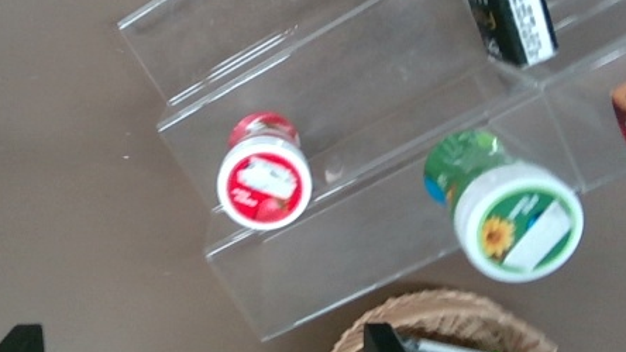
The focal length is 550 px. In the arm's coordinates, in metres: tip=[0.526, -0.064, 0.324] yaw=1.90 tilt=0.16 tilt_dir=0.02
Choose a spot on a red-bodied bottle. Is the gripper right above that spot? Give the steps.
Red-bodied bottle: at (264, 187)
Spot straight below the gripper: (238, 154)
Offset right in the image ≈ 0.014 m
Offset up in the image ≈ -0.020 m
Image right, in the arm's axes = (cos(yaw), sin(yaw)) = (cos(1.90), sin(1.90)) = (-0.323, 0.946)
Image up, in the arm's axes = (-sin(yaw), cos(yaw)) = (-0.946, -0.323)
Move = offset right × image right + offset up × image up = 0.014 × (-0.323, 0.946) + (-0.020) × (-0.946, -0.323) = (0.014, 0.020) m
New position = tip + move = (0.526, -0.064) + (0.014, 0.020) = (0.540, -0.044) m
Length of the move = √(0.014² + 0.020²) = 0.024 m
Lined up (within 0.02 m)? 0.024 ≥ 0.02, so no
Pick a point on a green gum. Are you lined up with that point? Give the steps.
Green gum: at (516, 221)
Spot straight below the gripper: (238, 154)
Offset right in the image ≈ 0.133 m
Offset up in the image ≈ -0.015 m
Image right, in the arm's axes = (cos(yaw), sin(yaw)) = (cos(1.90), sin(1.90)) = (-0.323, 0.946)
Image up, in the arm's axes = (-sin(yaw), cos(yaw)) = (-0.946, -0.323)
Move = offset right × image right + offset up × image up = 0.133 × (-0.323, 0.946) + (-0.015) × (-0.946, -0.323) = (-0.029, 0.131) m
New position = tip + move = (0.526, -0.064) + (-0.029, 0.131) = (0.497, 0.067) m
Length of the move = √((-0.029)² + 0.131²) = 0.134 m
Lined up (within 0.02 m)? 0.134 ≥ 0.02, so no
